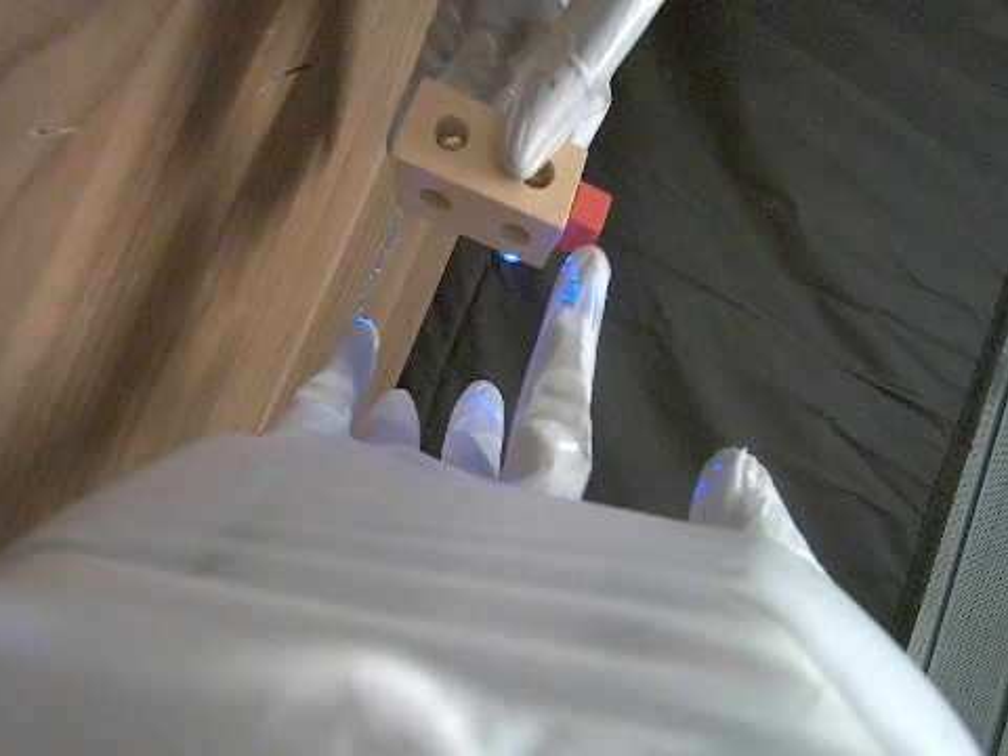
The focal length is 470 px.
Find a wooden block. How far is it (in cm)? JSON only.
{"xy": [448, 135], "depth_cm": 16.0}
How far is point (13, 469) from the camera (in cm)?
15.2
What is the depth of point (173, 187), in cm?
17.2
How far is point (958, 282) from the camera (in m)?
0.720
